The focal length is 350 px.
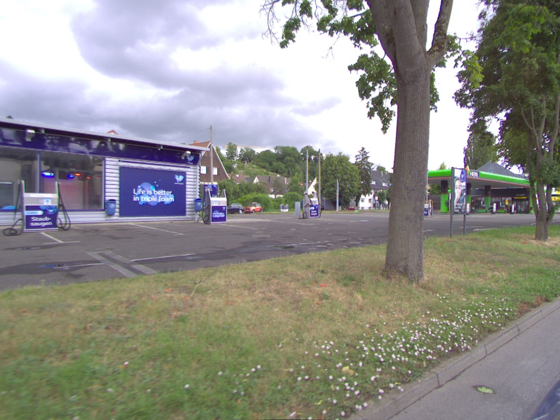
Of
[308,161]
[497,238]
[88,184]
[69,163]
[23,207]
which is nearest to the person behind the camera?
[497,238]

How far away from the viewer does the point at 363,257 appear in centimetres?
656

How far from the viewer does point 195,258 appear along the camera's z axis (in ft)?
26.6

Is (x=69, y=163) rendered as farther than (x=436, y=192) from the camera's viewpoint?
No

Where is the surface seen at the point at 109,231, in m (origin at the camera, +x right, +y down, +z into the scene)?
(-6.73, 0.81, 14.02)

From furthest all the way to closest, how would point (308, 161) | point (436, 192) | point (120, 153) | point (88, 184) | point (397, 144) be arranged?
1. point (436, 192)
2. point (308, 161)
3. point (88, 184)
4. point (120, 153)
5. point (397, 144)

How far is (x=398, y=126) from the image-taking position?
5.50m

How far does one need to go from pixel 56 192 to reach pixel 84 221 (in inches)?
71.6

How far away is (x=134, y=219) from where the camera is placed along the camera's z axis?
1766cm

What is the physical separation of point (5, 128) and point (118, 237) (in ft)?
21.9

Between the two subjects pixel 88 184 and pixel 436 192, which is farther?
pixel 436 192

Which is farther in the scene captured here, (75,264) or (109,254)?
(109,254)

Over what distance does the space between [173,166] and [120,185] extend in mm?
2965

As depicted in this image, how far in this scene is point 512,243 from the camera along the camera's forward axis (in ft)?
31.9

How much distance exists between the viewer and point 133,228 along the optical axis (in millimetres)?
15218

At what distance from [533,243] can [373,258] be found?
22.6 ft

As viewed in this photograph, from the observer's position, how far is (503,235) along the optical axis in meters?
12.1

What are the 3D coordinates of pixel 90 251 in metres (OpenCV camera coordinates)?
(-4.97, 1.05, 9.33)

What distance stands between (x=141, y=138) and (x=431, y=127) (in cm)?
1491

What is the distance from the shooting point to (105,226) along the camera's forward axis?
15971 millimetres

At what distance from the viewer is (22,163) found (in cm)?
1842

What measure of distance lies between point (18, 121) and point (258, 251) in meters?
11.4

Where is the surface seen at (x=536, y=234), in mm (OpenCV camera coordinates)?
(10269, 934, 13541)
